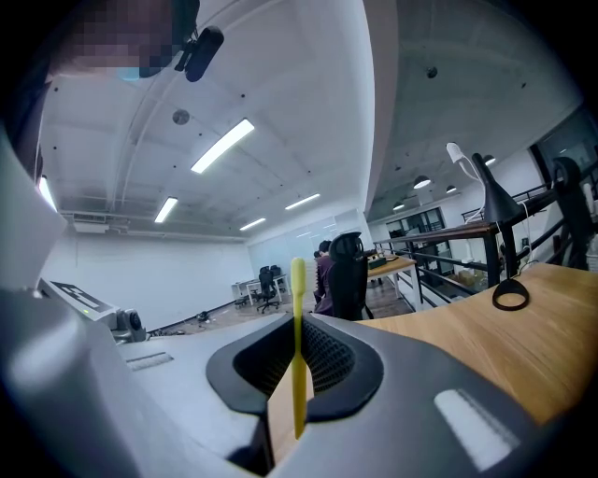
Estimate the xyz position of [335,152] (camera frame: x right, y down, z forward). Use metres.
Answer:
(0.945, -2.286, 3.191)

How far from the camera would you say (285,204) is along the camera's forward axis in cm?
532.8

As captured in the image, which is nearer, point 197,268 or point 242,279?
point 197,268

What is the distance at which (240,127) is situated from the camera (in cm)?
132.7

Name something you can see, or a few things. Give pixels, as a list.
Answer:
- slim yellow plastic toothbrush [299,373]

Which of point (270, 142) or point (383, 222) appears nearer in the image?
point (270, 142)

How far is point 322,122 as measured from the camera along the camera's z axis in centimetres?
224.8

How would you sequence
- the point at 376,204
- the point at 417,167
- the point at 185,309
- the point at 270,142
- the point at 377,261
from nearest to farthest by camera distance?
the point at 377,261 < the point at 270,142 < the point at 185,309 < the point at 417,167 < the point at 376,204

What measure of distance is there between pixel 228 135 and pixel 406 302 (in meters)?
3.185

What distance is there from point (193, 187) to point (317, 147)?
320.7 cm

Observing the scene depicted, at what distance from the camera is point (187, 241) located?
395.3 centimetres

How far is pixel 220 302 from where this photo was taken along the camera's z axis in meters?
4.263

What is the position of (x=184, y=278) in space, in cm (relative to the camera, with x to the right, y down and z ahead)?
(-348.0, 112.6, 351.7)

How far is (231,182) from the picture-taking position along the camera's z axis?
334.7cm

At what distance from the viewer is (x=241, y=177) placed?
3.298 m

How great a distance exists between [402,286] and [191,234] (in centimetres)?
548.7

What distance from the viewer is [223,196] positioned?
3.821 metres

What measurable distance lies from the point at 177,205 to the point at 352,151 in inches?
204.64
